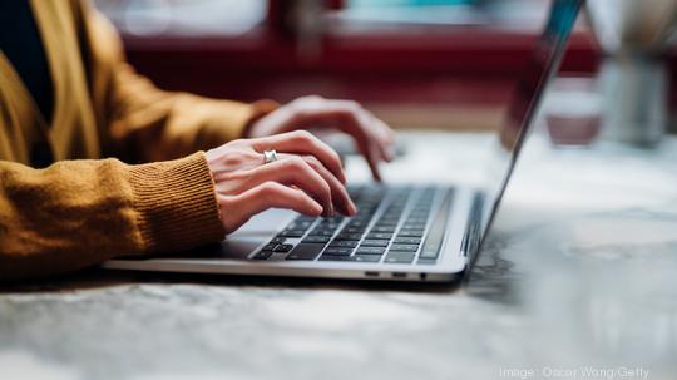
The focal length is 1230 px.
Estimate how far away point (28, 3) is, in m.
1.269
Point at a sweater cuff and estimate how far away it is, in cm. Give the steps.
Position in the image: (176, 203)
Opposite edges: (161, 162), (191, 247)
Apparent size = √((191 - 161)² + (247 - 162)²) = 90 px
Real size ≈ 7.0 cm
Distance = focal length × real size / apparent size = 1230 × 7.0 / 90 = 95.7 cm
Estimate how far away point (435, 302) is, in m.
0.881
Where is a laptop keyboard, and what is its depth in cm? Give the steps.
Position in the image: (366, 231)
Opposite edges: (251, 256), (446, 213)
Apparent size = √((446 - 251)² + (256 - 213)²) = 200 px
Real size ≈ 16.5 cm
Distance = focal length × real size / apparent size = 1230 × 16.5 / 200 = 101.5 cm
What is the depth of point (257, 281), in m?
0.930
